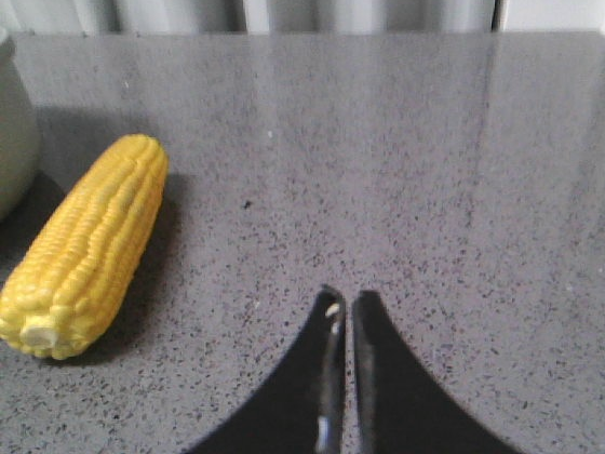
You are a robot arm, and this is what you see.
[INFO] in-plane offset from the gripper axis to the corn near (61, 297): 0.125 m to the left, then 0.057 m down
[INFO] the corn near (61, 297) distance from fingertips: 0.172 m
